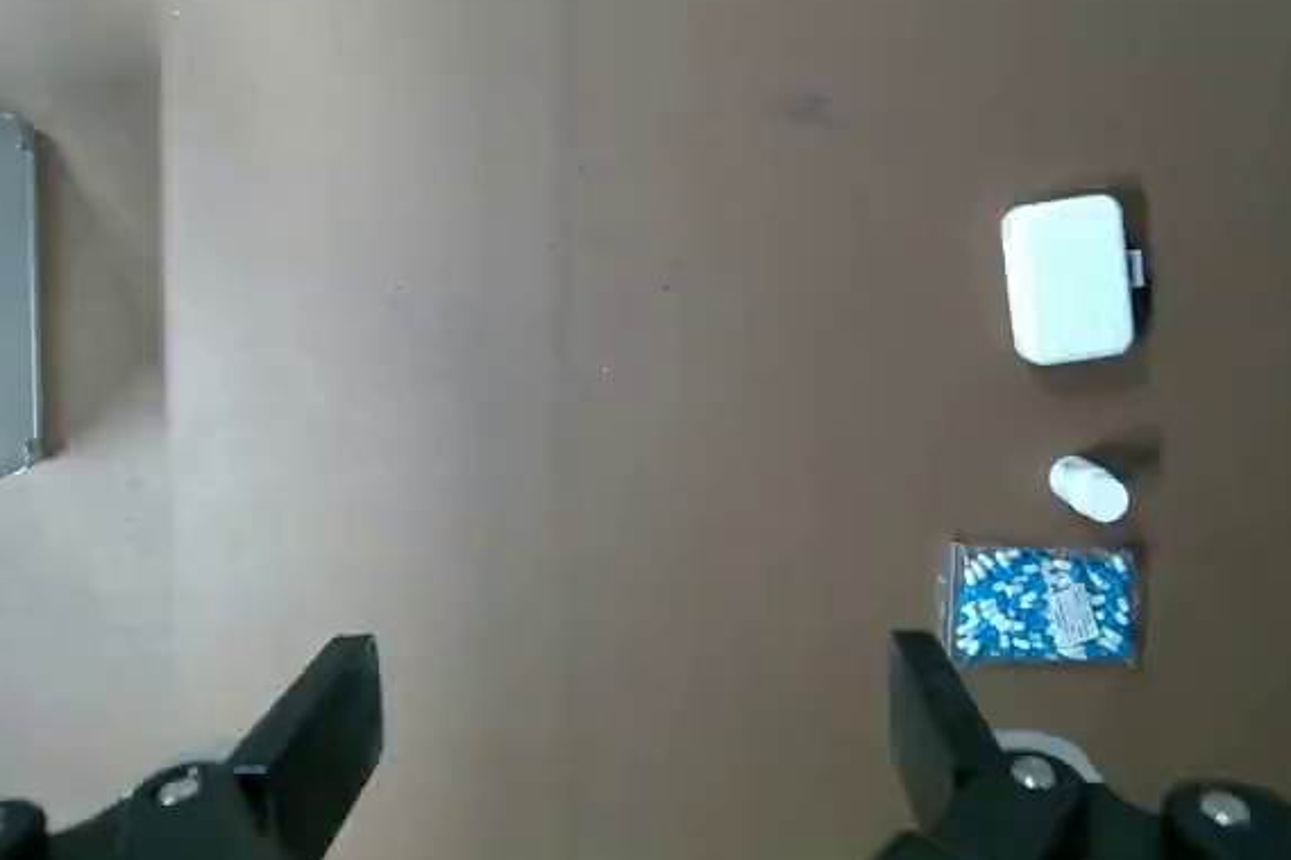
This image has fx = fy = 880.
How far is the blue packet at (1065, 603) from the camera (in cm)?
62.9
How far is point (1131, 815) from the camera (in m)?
0.097
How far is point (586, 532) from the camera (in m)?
0.636
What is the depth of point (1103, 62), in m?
0.601
